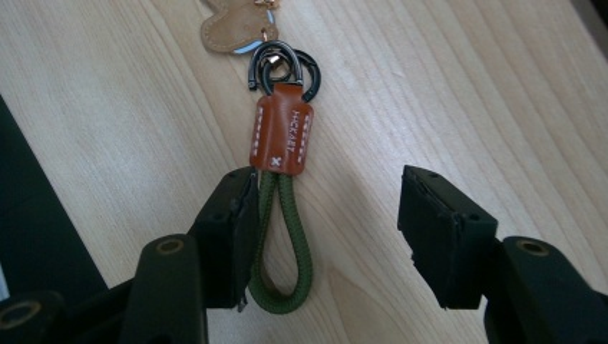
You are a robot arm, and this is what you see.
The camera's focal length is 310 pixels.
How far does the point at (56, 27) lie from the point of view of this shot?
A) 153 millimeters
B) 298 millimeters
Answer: A) 153 millimeters
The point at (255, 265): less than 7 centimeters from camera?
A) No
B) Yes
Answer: A) No
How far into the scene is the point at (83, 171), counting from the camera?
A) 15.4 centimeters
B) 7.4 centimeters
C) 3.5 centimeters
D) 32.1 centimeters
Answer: A) 15.4 centimeters
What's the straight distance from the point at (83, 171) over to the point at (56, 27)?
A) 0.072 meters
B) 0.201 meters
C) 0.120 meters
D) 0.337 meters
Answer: A) 0.072 meters
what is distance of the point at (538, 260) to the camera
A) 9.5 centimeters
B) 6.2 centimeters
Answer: B) 6.2 centimeters
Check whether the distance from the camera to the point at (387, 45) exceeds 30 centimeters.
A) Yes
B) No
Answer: B) No
